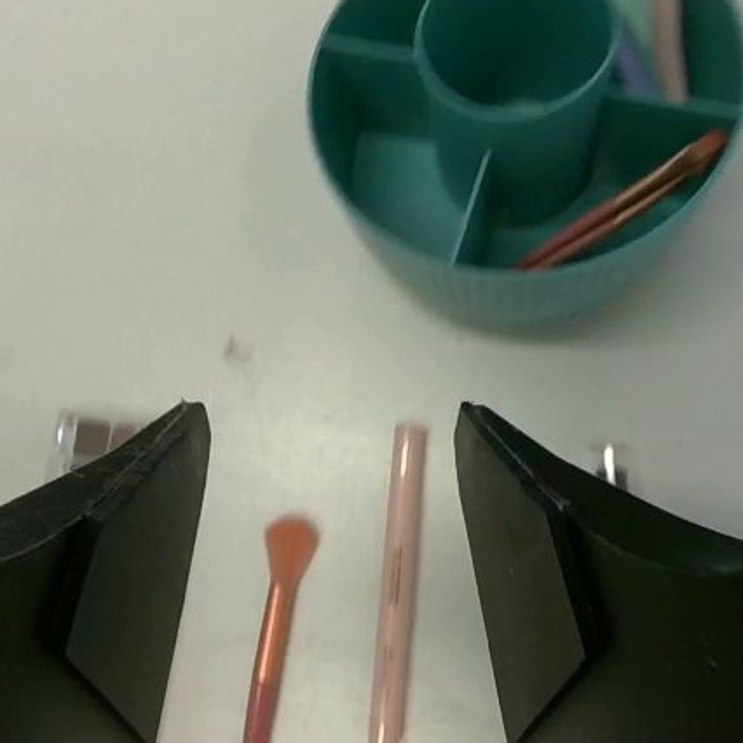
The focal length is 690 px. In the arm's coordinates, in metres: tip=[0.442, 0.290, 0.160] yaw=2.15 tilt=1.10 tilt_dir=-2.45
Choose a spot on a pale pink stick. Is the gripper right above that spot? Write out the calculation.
Pale pink stick: pixel (393, 578)
Going straight down, the gripper lands at: (415, 450)
Offset right in the picture ≈ -0.011 m
Offset up in the picture ≈ -0.054 m
Picture right, in the arm's axes = (cos(yaw), sin(yaw)) = (cos(2.15), sin(2.15)) = (-0.547, 0.837)
Picture up, in the arm's axes = (-sin(yaw), cos(yaw)) = (-0.837, -0.547)
Move = offset right × picture right + offset up × picture up = -0.011 × (-0.547, 0.837) + (-0.054) × (-0.837, -0.547) = (0.051, 0.020) m
Goal = tip + move = (0.442, 0.290) + (0.051, 0.020) = (0.493, 0.310) m
Distance to move = √(0.051² + 0.020²) = 0.055 m
Lined up (within 0.02 m)? 0.055 ≥ 0.02, so no
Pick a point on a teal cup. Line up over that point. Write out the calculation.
Teal cup: pixel (545, 281)
Going straight down, the gripper lands at: (415, 450)
Offset right in the picture ≈ 0.054 m
Offset up in the picture ≈ 0.052 m
Picture right, in the arm's axes = (cos(yaw), sin(yaw)) = (cos(2.15), sin(2.15)) = (-0.547, 0.837)
Picture up, in the arm's axes = (-sin(yaw), cos(yaw)) = (-0.837, -0.547)
Move = offset right × picture right + offset up × picture up = 0.054 × (-0.547, 0.837) + 0.052 × (-0.837, -0.547) = (-0.073, 0.017) m
Goal = tip + move = (0.442, 0.290) + (-0.073, 0.017) = (0.369, 0.307) m
Distance to move = √((-0.073)² + 0.017²) = 0.075 m
Already lined up (within 0.02 m)? 0.075 ≥ 0.02, so no
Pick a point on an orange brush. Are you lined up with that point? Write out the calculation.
Orange brush: pixel (274, 621)
Going straight down, the gripper lands at: (415, 450)
Offset right in the picture ≈ -0.063 m
Offset up in the picture ≈ -0.072 m
Picture right, in the arm's axes = (cos(yaw), sin(yaw)) = (cos(2.15), sin(2.15)) = (-0.547, 0.837)
Picture up, in the arm's axes = (-sin(yaw), cos(yaw)) = (-0.837, -0.547)
Move = offset right × picture right + offset up × picture up = -0.063 × (-0.547, 0.837) + (-0.072) × (-0.837, -0.547) = (0.095, -0.013) m
Goal = tip + move = (0.442, 0.290) + (0.095, -0.013) = (0.537, 0.277) m
Distance to move = √(0.095² + (-0.013)²) = 0.096 m
Lined up (within 0.02 m)? 0.096 ≥ 0.02, so no
